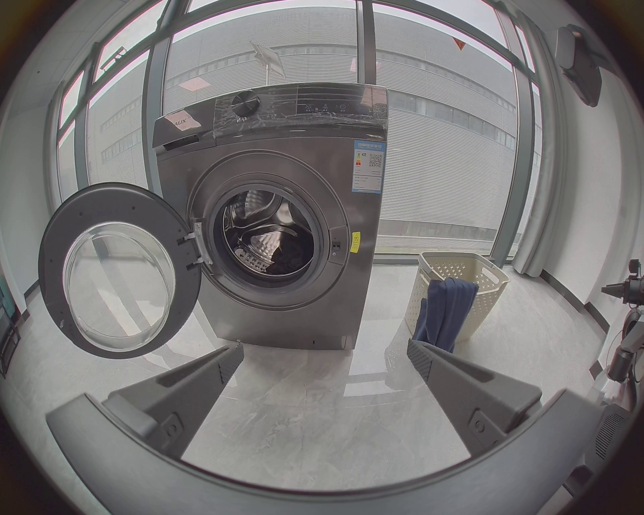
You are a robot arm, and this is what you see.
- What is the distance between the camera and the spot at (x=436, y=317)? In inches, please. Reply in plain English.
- Roughly 18.9 in.
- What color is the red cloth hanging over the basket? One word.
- Blue.
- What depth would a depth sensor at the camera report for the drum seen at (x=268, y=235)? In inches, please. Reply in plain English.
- Maybe 27.2 in.
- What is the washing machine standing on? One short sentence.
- It stands on a shiny, light-colored tiled floor.
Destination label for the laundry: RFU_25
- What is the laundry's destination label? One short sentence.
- The laundry's destination label is RFU_25.
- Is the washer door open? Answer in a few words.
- Yes, it's wide open.
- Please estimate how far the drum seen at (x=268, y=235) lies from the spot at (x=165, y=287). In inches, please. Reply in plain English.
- About 17.2 in, straight-line.
